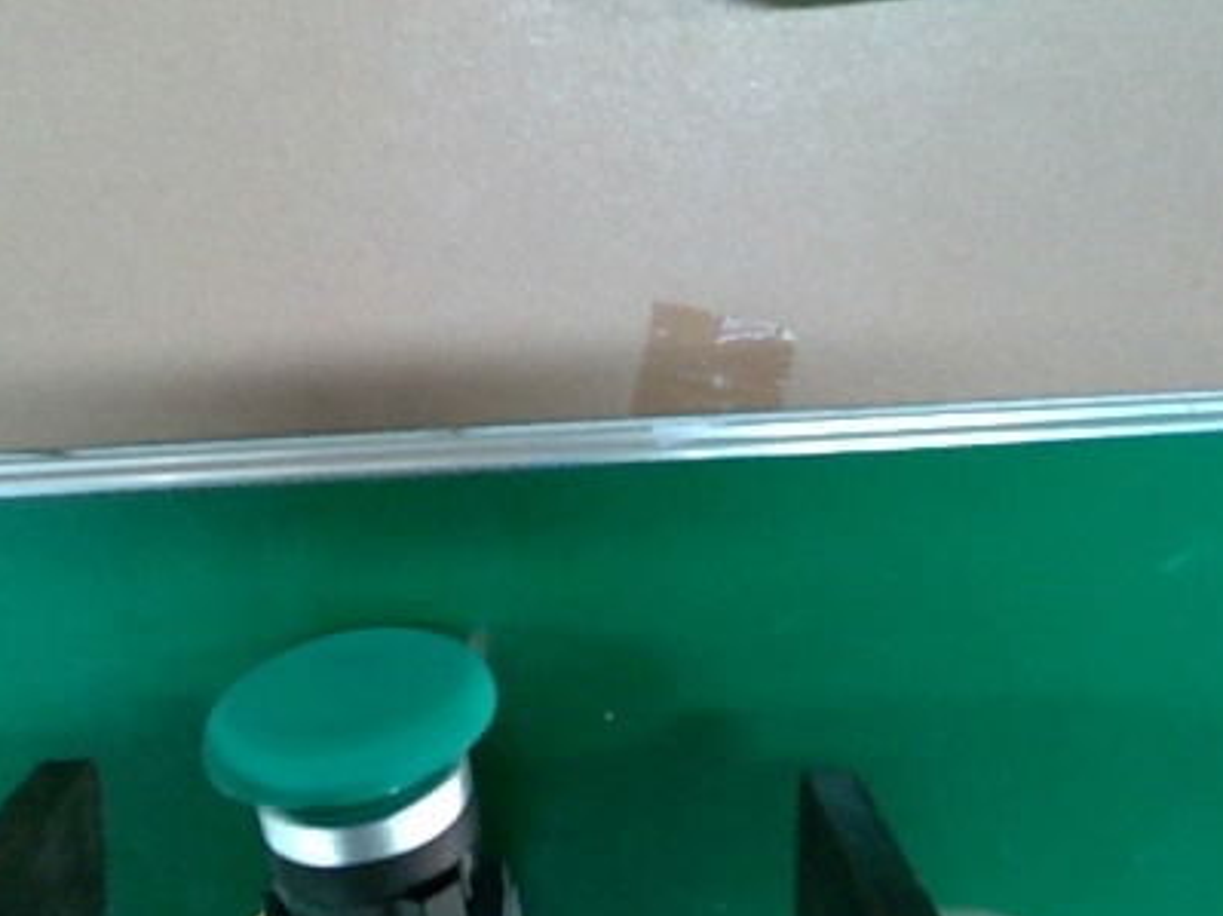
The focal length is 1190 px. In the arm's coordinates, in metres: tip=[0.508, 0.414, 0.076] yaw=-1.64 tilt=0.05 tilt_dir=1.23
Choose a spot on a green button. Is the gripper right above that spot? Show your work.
Green button: at (357, 822)
Where the gripper would land: (460, 801)
Offset right in the picture ≈ -0.012 m
Offset up in the picture ≈ 0.003 m
Picture right, in the arm's axes = (cos(yaw), sin(yaw)) = (cos(-1.64), sin(-1.64)) = (-0.069, -0.998)
Picture up, in the arm's axes = (-sin(yaw), cos(yaw)) = (0.998, -0.069)
Move = offset right * picture right + offset up * picture up = -0.012 * (-0.069, -0.998) + 0.003 * (0.998, -0.069) = (0.004, 0.012) m
Target = tip + move = (0.508, 0.414) + (0.004, 0.012) = (0.512, 0.426) m
Length of the move = sqrt(0.004^2 + 0.012^2) = 0.013 m
Lined up (within 0.02 m)? 0.013 < 0.02, so yes
